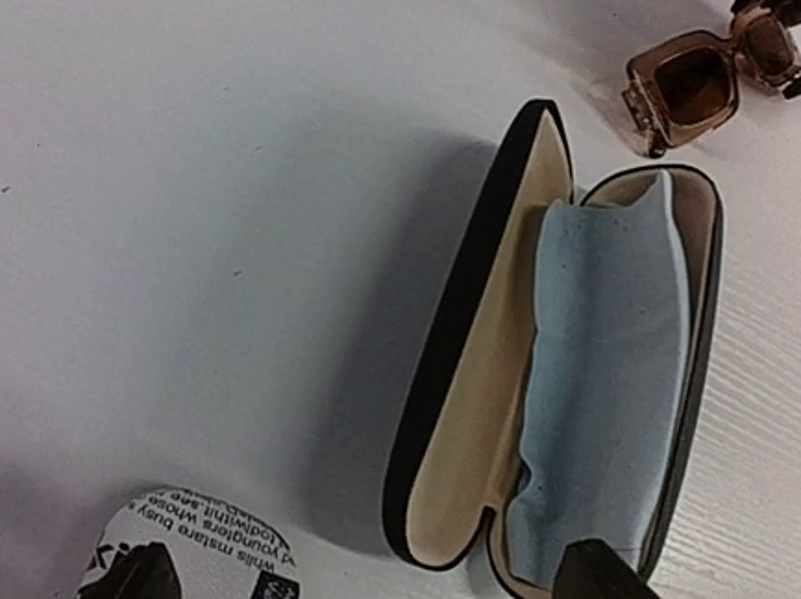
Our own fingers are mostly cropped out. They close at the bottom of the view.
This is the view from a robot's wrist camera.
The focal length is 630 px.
pointing line of jaws within 0.05 metres of the light-blue cloth at pixel 611,268
Answer in JSON. Answer: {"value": false}
How far is the case lid at pixel 454,468 displaced sideways from the gripper fingers, in meters? Answer in JSON. Positive means right. Answer: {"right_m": 0.025}
Looking at the image, how far left or right of the fingertips is the round printed label at pixel 232,561, in meters? Answer in JSON. Count right as positive. Answer: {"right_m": -0.037}
